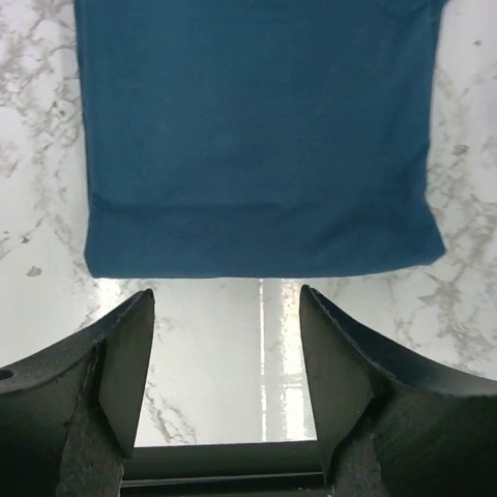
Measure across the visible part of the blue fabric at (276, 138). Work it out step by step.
Actual span ~ 23.7 cm
Endpoints: (86, 138), (428, 138)
Apparent span = 428 - 86 = 342 px
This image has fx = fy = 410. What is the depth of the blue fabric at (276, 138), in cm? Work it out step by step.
Depth = focal length * actual span / apparent span = 410 * 23.7 / 342 = 28.4 cm
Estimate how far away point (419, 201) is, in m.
0.281
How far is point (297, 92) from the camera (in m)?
0.278
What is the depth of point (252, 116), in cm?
27.9
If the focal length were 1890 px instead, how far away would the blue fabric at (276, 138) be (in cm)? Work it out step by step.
Depth = focal length * actual span / apparent span = 1890 * 23.7 / 342 = 131.0 cm
